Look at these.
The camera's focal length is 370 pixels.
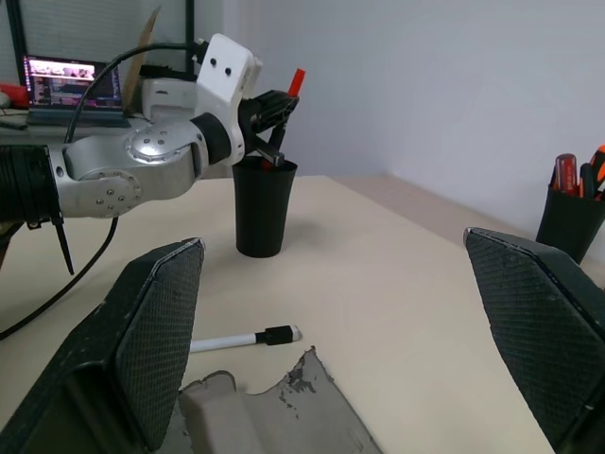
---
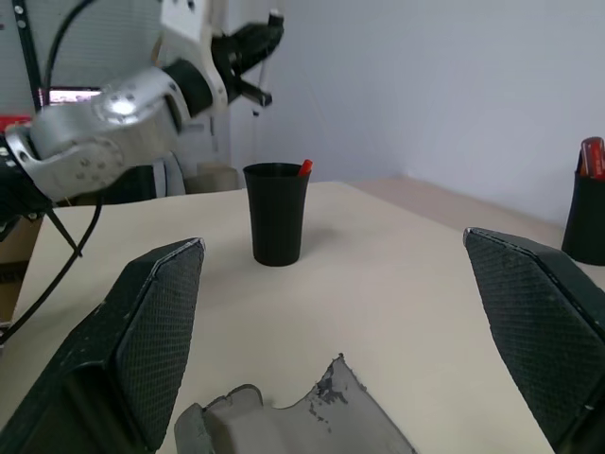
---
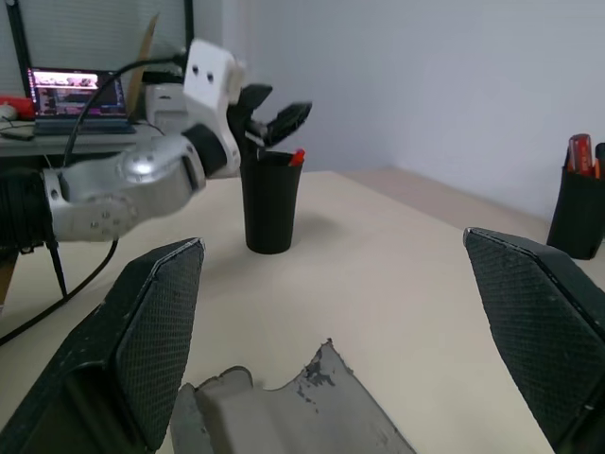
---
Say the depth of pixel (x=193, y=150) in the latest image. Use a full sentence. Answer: Pixel (x=193, y=150) in the latest image has a depth from the camera of 33.3 cm.
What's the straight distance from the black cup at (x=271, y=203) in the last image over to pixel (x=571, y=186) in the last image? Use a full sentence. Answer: Going straight from the black cup at (x=271, y=203) in the last image to pixel (x=571, y=186) in the last image covers 42.1 cm.
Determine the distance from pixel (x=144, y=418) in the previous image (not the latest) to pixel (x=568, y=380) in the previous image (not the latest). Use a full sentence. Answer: distance from pixel (x=144, y=418) in the previous image (not the latest) to pixel (x=568, y=380) in the previous image (not the latest) is roughly 7.3 cm
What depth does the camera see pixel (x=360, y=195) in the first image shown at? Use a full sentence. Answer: The estimated depth of pixel (x=360, y=195) in the first image shown from the camera is 78.3 cm.
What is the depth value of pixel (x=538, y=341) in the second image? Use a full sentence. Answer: The depth of pixel (x=538, y=341) in the second image is 7.1 cm.
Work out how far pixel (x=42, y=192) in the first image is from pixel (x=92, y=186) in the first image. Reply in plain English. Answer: Straight-line distance, pixel (x=42, y=192) in the first image to pixel (x=92, y=186) in the first image: 3.4 cm.
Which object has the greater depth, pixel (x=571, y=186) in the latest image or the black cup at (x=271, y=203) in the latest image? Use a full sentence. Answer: Comparing pixel (x=571, y=186) in the latest image with the black cup at (x=271, y=203) in the latest image, the object at greater depth is pixel (x=571, y=186) in the latest image.
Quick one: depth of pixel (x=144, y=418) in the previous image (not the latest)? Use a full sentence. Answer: Relative to the camera, pixel (x=144, y=418) in the previous image (not the latest) sits at a depth of 6.4 cm.
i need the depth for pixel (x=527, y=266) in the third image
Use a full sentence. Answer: Seen from the camera, pixel (x=527, y=266) in the third image lies at a depth of 7.4 cm.
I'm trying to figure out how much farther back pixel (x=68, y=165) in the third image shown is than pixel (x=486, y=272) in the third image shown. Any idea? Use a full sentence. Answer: Seen from the camera, pixel (x=68, y=165) in the third image shown lies further off than pixel (x=486, y=272) in the third image shown by about 22.4 cm.
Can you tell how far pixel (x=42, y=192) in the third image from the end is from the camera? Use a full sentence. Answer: The scene depth at pixel (x=42, y=192) in the third image from the end is 28.3 cm.
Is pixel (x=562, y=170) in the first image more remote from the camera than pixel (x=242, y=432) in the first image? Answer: yes
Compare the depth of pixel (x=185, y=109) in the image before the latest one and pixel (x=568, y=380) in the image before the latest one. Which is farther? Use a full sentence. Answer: Of the two, pixel (x=185, y=109) in the image before the latest one and pixel (x=568, y=380) in the image before the latest one, the farther is pixel (x=185, y=109) in the image before the latest one.
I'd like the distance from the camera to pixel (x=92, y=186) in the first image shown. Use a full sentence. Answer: The distance between the lens and pixel (x=92, y=186) in the first image shown is 29.7 cm.
